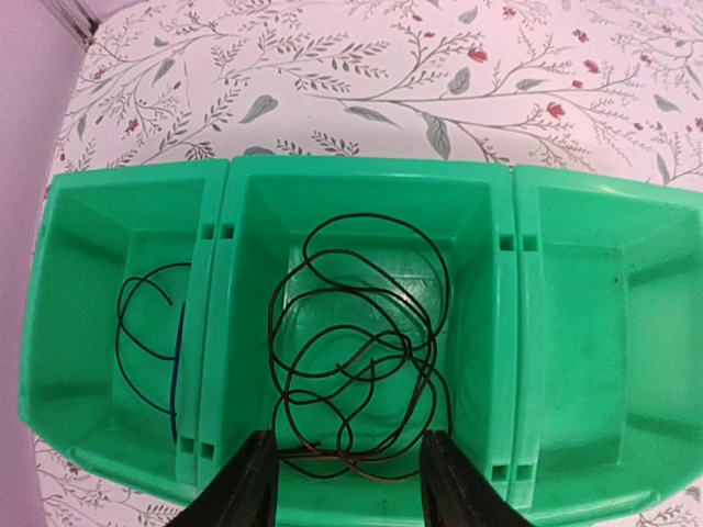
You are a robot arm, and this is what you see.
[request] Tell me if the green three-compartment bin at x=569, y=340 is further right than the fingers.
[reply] yes
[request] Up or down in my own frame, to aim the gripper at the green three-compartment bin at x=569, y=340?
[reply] down
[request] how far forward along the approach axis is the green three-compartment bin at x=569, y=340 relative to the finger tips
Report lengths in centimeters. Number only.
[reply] 9
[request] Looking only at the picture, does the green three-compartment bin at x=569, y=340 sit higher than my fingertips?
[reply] yes
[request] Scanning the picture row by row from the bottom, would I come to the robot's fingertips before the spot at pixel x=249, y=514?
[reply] no
